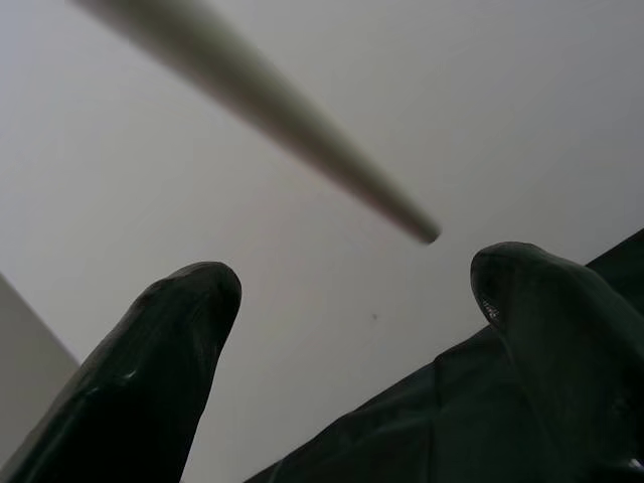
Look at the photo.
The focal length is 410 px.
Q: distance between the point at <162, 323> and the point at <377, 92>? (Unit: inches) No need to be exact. 15 inches.
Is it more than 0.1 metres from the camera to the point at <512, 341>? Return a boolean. False
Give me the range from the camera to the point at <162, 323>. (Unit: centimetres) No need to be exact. 7 centimetres.
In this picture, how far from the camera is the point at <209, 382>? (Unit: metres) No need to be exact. 0.08 metres.
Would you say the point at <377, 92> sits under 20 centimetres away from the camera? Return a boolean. False
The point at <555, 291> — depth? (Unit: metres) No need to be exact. 0.07 metres.
